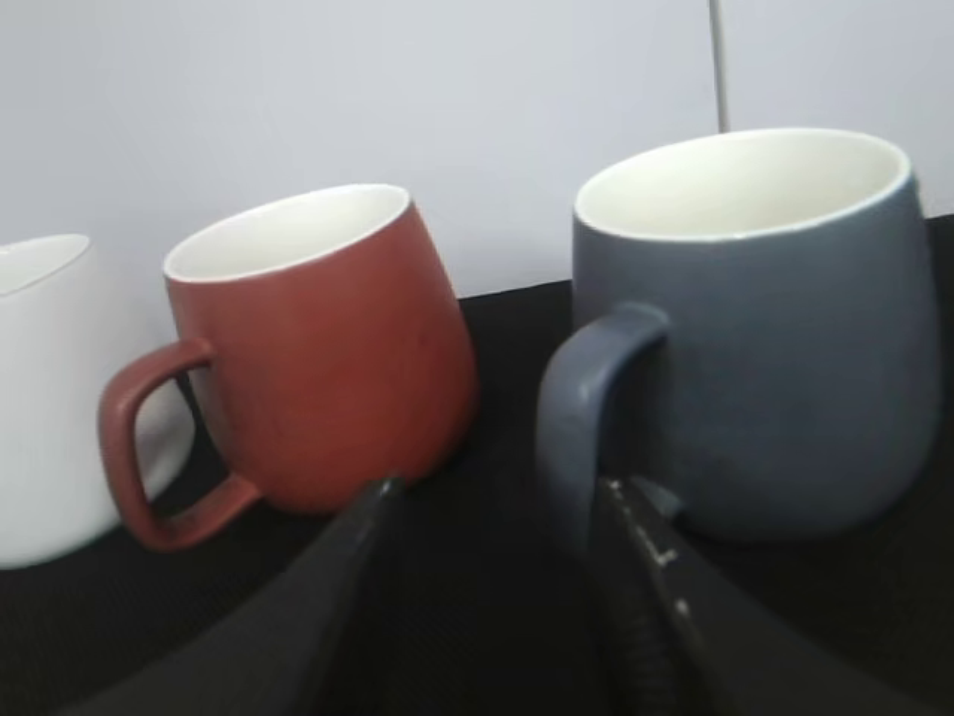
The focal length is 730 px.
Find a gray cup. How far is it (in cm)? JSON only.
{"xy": [750, 364], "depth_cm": 15.0}
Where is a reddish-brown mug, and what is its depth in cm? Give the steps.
Location: (313, 299)
Endpoints: (101, 407), (461, 317)
Size in the image = sqrt((461 - 101)**2 + (407 - 317)**2) = 371 px
Physical size ~ 10.9 cm
Distance from the camera = focal length * physical size / size in the image = 730 * 10.9 / 371 = 21.4 cm
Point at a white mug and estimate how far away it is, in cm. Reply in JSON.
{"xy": [70, 328], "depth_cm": 24.4}
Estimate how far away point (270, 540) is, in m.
0.223
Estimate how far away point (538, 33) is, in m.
0.323
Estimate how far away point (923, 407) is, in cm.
16.0
